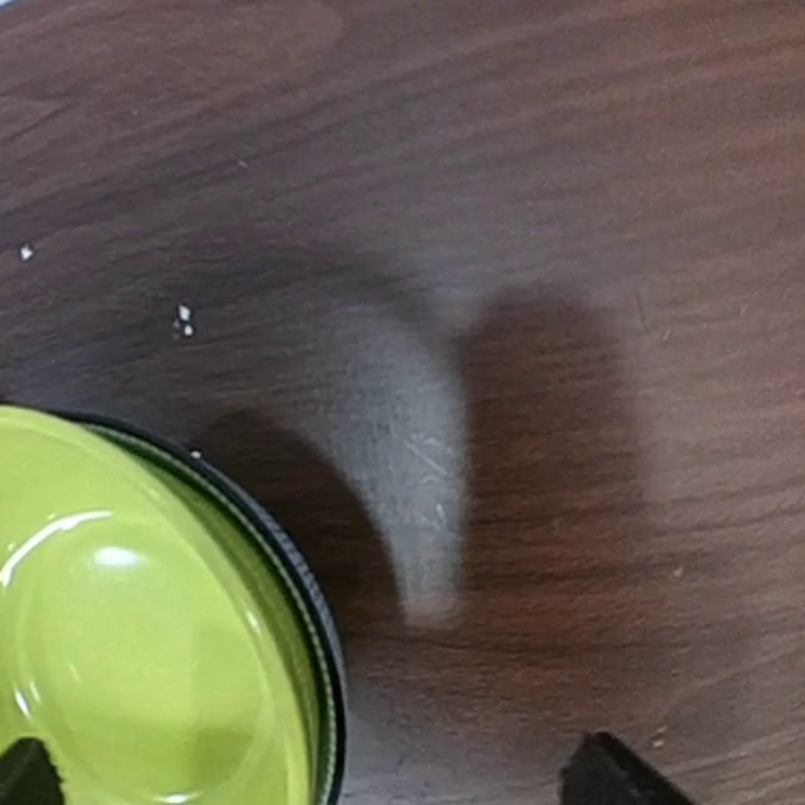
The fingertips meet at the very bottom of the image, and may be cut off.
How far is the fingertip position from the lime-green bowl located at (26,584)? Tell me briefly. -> 89 mm.
